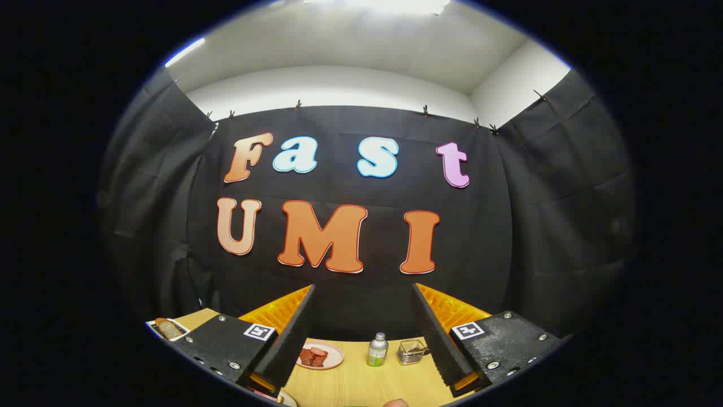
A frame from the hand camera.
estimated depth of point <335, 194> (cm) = 81
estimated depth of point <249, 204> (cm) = 79
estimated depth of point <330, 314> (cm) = 67
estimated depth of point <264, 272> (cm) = 71
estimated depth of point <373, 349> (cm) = 50
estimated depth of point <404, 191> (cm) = 83
